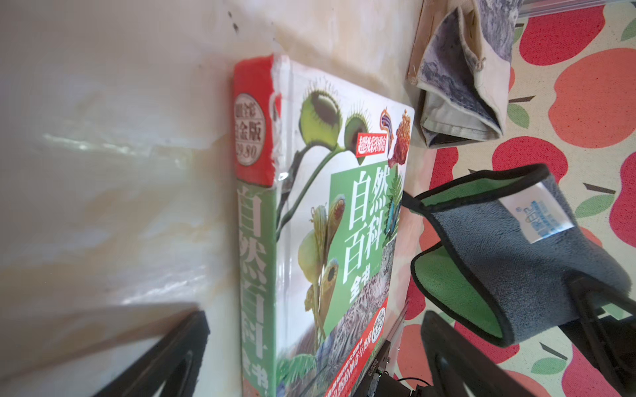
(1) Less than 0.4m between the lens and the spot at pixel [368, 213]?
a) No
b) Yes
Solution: b
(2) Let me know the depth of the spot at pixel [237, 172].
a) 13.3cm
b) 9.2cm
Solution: b
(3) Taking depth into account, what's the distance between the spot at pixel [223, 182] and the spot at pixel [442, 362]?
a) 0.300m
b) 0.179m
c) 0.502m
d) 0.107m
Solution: d
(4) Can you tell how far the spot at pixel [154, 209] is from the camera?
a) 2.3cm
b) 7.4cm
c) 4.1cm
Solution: b
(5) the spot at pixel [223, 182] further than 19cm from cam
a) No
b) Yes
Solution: a
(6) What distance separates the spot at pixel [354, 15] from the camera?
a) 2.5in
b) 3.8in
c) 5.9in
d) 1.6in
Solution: c
